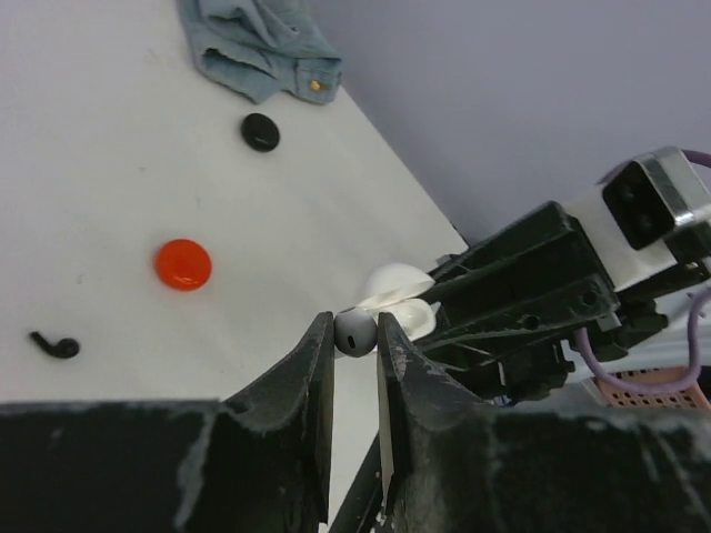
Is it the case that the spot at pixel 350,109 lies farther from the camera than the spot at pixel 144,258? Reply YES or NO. YES
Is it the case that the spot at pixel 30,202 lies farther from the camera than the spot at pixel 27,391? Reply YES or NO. YES
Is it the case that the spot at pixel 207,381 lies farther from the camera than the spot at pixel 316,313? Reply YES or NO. NO
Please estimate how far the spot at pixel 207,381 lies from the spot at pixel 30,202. about 19.9 cm
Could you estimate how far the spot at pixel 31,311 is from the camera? about 31.0 cm
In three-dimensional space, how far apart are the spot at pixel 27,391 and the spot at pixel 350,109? about 55.6 cm
